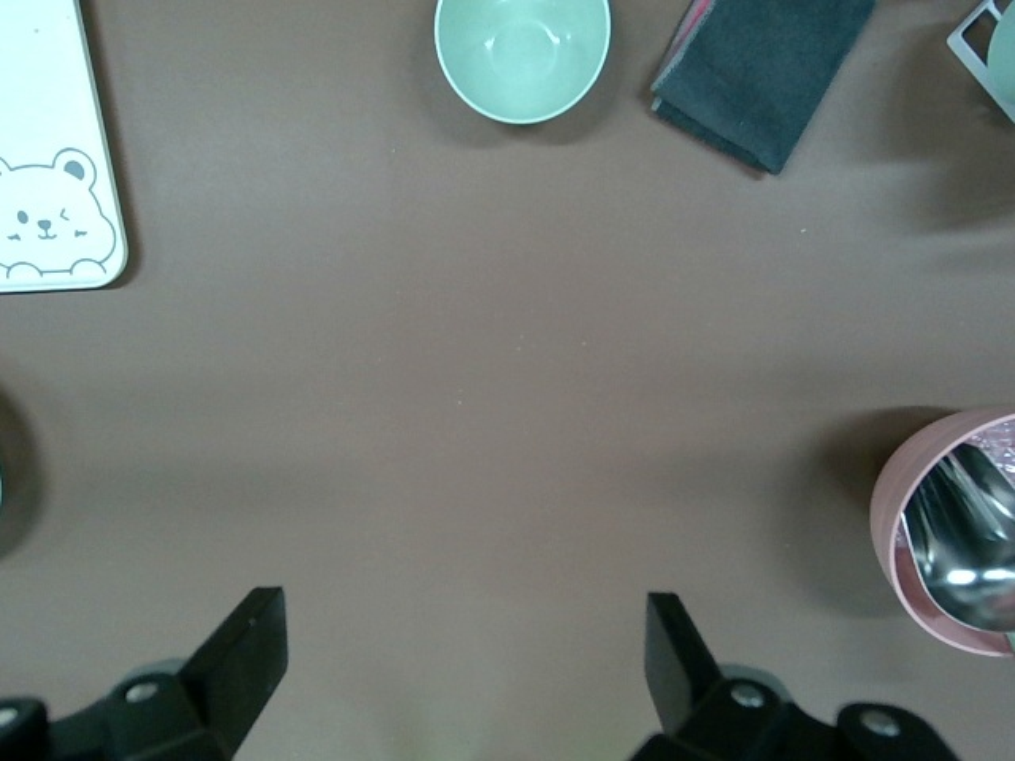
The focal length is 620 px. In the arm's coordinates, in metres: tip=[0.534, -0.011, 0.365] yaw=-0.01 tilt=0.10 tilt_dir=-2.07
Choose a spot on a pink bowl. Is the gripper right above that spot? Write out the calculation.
Pink bowl: at (917, 455)
Where the gripper would land: (514, 367)
Gap right in the image ≈ 0.302 m
Gap up in the image ≈ -0.056 m
Image right, in the arm's axes = (cos(yaw), sin(yaw)) = (cos(-0.01), sin(-0.01)) = (1.000, -0.010)
Image up, in the arm's axes = (-sin(yaw), cos(yaw)) = (0.010, 1.000)
Move = gap right × image right + gap up × image up = 0.302 × (1.000, -0.010) + (-0.056) × (0.010, 1.000) = (0.301, -0.059) m
New position = tip + move = (0.534, -0.011) + (0.301, -0.059) = (0.835, -0.070) m
Length of the move = √(0.301² + (-0.059)²) = 0.307 m
Lined up (within 0.02 m)? 0.307 ≥ 0.02, so no
